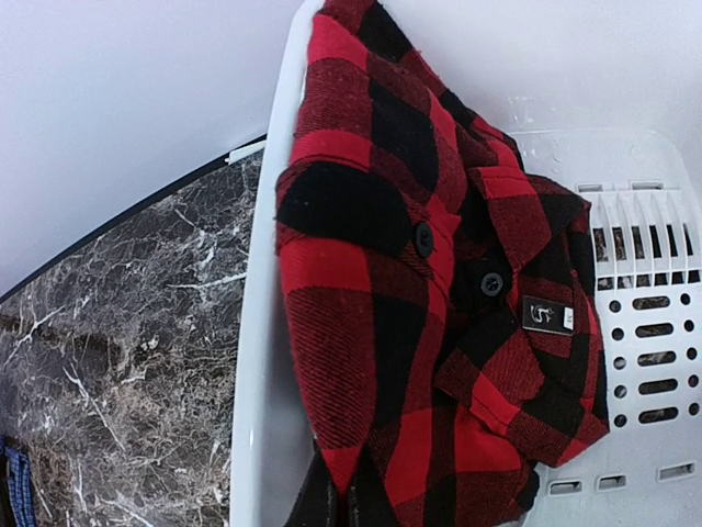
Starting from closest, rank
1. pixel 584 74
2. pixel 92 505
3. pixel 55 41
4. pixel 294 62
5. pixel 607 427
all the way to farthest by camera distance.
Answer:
pixel 294 62, pixel 607 427, pixel 584 74, pixel 55 41, pixel 92 505

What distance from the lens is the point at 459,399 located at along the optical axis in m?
0.169

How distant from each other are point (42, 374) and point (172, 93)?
437mm

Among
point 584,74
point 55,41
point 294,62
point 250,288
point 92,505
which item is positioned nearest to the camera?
point 250,288

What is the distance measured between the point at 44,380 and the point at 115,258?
0.229 meters

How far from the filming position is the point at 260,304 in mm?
116

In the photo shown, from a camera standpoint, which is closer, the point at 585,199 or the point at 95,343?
the point at 585,199

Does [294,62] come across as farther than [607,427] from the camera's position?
No

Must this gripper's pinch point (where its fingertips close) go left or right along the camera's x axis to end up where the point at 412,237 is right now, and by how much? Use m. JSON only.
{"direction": "right", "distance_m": 0.024}

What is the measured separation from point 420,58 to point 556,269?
138 millimetres

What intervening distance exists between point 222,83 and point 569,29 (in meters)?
0.300

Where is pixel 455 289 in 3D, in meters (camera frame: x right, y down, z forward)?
(0.056, 0.012, 0.179)

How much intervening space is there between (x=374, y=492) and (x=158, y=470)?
335 millimetres

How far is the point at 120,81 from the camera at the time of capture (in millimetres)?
284

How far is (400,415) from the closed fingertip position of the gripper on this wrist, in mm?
29

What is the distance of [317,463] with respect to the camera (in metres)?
0.078

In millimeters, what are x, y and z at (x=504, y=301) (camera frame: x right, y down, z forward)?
(82, 19, 177)

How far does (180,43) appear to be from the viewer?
0.270 metres

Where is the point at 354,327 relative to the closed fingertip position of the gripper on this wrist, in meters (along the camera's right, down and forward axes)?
(0.003, -0.036, 0.002)

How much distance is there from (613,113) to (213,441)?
41.7cm

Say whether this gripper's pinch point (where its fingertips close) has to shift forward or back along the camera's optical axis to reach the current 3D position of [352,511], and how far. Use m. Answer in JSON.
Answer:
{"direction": "back", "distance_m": 0.030}

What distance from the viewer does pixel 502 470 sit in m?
0.159

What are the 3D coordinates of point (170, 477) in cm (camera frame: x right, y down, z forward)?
(-16.2, 20.2, 29.3)

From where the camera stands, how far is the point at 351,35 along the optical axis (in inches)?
5.45

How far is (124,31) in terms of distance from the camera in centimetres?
24.0

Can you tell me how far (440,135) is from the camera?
158 millimetres

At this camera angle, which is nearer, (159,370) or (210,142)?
(159,370)
